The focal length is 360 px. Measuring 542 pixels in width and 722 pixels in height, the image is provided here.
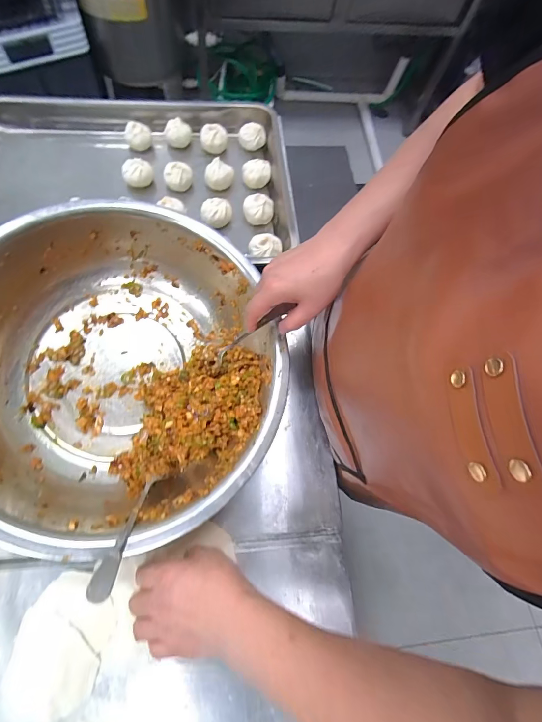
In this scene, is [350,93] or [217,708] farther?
[350,93]

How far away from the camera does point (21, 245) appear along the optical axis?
0.367 metres

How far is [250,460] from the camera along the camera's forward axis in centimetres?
40.6

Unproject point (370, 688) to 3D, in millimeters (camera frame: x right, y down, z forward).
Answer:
(64, 215, 279)

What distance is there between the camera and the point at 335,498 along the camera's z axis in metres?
0.493

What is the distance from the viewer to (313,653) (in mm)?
296

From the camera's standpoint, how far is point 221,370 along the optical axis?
0.490 m

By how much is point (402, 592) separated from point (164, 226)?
131.6 centimetres

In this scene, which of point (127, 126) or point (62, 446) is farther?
point (127, 126)

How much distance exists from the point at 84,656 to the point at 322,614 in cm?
25.7

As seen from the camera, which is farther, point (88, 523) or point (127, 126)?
point (127, 126)

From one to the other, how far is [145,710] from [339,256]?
501 mm

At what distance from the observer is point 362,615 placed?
123.8cm

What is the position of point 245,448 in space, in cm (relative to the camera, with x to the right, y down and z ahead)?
(-3.2, 9.1, 41.3)

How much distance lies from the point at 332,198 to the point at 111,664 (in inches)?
78.06

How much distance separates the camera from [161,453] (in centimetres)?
45.0

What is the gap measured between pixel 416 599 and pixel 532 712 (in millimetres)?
1143

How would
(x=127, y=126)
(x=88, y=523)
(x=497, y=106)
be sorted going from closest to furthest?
1. (x=497, y=106)
2. (x=88, y=523)
3. (x=127, y=126)

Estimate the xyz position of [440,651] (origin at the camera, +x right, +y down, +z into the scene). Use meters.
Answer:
(0.469, 0.804, 1.183)

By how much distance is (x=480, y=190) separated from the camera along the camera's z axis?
0.199 meters

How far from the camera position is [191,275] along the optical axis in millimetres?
495

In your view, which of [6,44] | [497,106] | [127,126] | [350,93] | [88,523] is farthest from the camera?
[350,93]

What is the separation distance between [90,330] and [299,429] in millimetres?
315
